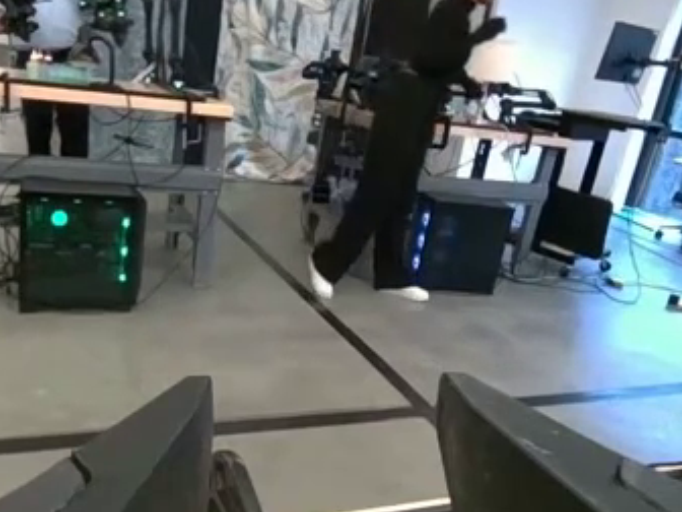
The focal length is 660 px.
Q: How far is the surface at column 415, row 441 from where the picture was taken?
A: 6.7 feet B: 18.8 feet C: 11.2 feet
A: A
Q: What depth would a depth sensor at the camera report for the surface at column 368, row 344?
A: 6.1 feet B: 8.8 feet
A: B
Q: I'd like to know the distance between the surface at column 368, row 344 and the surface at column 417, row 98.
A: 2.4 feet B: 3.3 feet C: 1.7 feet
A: B
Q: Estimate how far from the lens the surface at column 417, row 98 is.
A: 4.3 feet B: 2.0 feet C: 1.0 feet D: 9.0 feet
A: D
